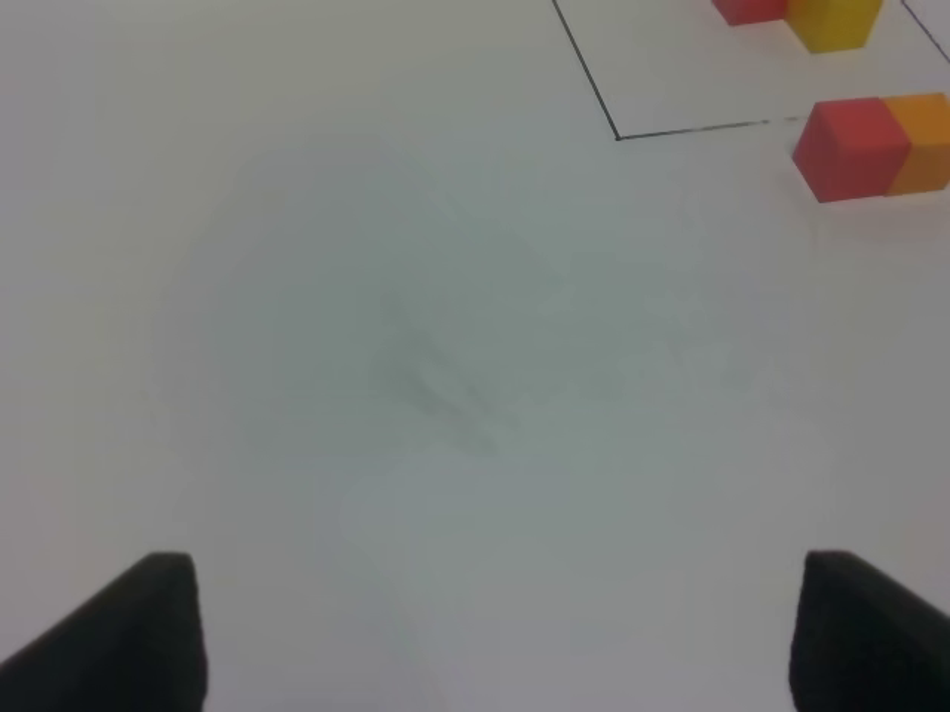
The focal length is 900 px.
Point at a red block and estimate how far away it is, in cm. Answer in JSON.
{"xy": [849, 147], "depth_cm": 42.7}
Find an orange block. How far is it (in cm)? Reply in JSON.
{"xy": [924, 141], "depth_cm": 42.1}
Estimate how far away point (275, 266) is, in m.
0.40
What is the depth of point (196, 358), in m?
0.37
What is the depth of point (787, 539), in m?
0.34
